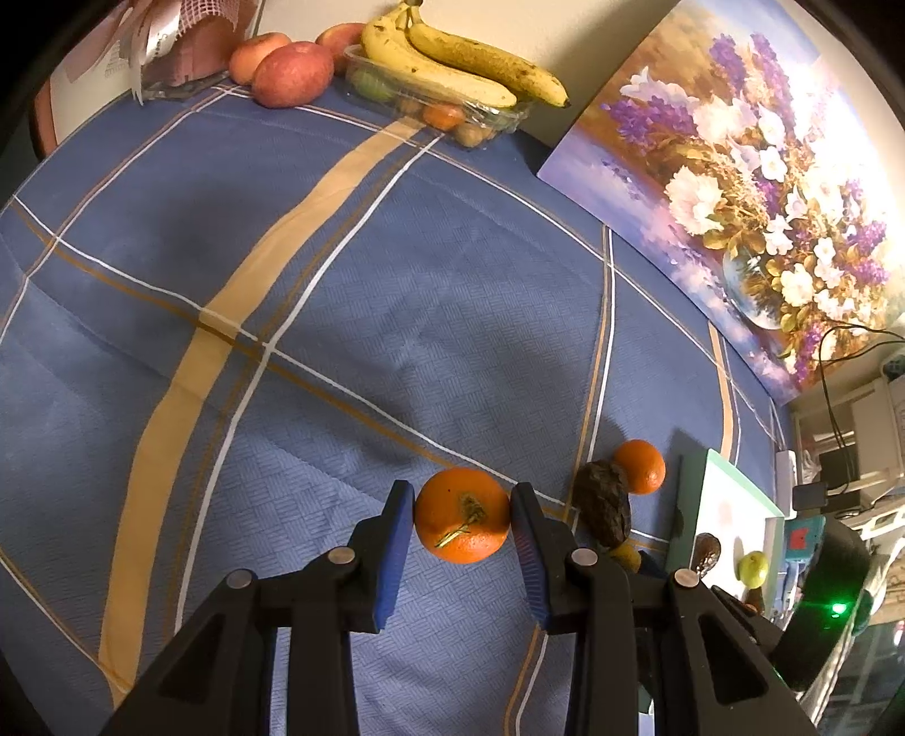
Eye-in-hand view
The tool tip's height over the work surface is 4 cm.
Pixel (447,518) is 6 cm above the work surface.
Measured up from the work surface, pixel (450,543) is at 6 cm.
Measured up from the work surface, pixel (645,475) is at 3 cm.
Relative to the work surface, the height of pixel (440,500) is 6 cm.
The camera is 17 cm above the work surface.
